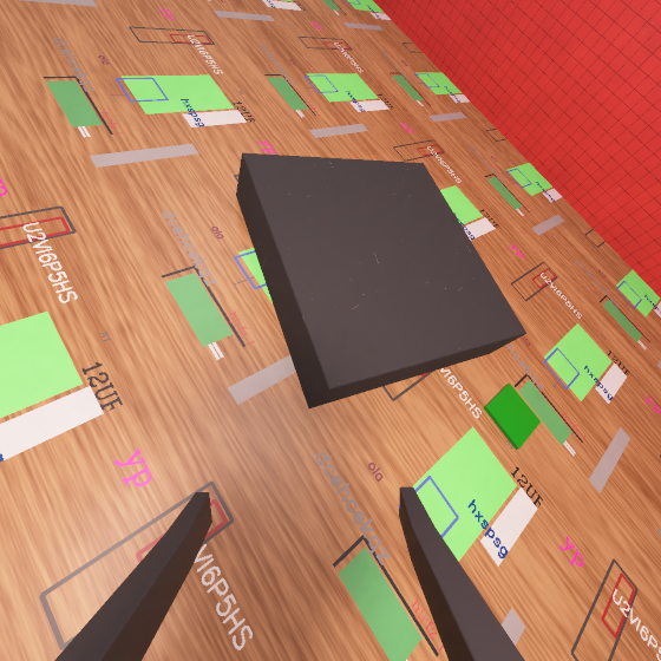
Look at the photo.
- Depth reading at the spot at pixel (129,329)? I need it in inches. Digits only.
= 11.1
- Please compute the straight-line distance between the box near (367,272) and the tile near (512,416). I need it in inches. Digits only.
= 8.8
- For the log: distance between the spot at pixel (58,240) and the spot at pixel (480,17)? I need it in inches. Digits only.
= 31.9
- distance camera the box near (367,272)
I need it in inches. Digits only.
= 12.8
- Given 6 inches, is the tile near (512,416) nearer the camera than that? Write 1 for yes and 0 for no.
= 0
